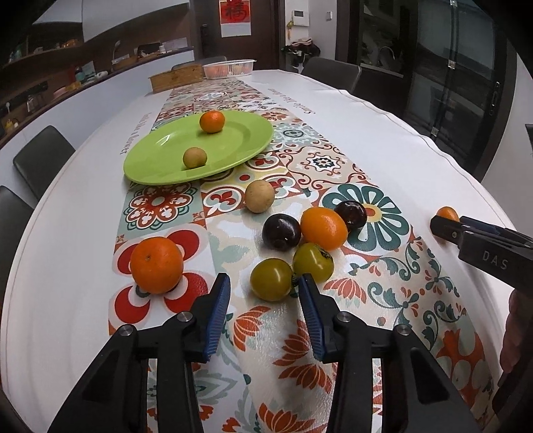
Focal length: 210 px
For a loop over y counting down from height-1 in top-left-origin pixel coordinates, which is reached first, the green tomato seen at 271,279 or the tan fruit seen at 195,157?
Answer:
the green tomato
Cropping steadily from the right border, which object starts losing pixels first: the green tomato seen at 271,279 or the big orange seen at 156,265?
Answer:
the green tomato
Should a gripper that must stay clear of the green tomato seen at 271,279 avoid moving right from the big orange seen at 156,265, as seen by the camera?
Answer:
yes
